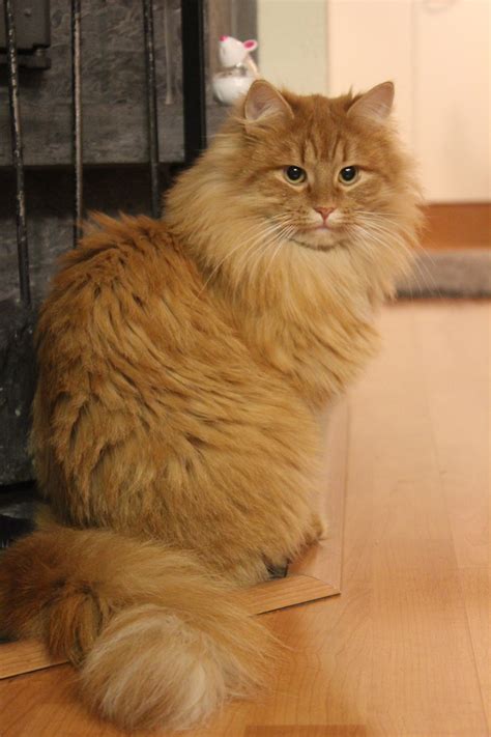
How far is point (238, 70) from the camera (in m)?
1.767
